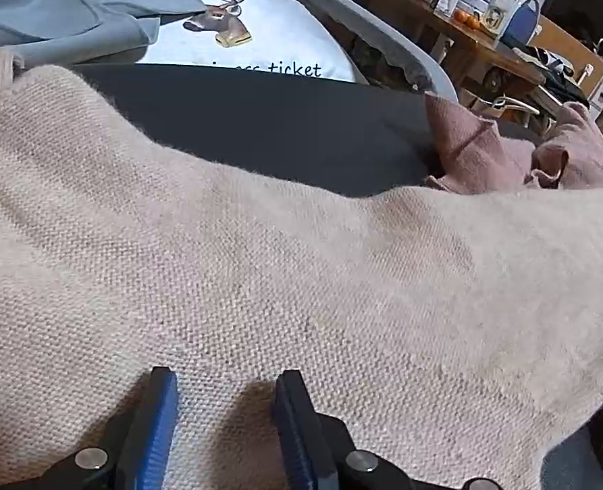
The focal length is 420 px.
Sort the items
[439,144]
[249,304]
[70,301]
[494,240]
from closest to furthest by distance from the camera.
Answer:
[70,301], [249,304], [494,240], [439,144]

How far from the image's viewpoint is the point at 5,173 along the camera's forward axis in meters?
0.13

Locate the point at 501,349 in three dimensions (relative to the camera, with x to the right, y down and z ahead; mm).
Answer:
(88, 42, 161)

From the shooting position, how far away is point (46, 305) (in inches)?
4.28

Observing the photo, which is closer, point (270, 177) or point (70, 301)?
point (70, 301)

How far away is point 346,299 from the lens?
0.527ft

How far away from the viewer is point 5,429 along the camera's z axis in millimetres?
81

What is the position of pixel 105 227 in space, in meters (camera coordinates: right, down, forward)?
(-0.072, -0.007, 0.143)

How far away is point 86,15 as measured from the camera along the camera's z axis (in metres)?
0.42

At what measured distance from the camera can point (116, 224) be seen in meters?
0.15

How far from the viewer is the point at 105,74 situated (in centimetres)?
23.2

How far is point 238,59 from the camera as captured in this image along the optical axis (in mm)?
542

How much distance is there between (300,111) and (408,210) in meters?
0.12

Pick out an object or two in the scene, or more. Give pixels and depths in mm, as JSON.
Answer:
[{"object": "beige sweater", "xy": [98, 258], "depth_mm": 133}, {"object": "dark tabletop", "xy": [275, 122], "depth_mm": 255}]

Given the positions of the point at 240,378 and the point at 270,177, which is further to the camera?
the point at 270,177

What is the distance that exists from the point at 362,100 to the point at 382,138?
0.188ft

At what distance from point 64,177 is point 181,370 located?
0.305ft

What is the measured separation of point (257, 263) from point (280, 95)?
169 mm
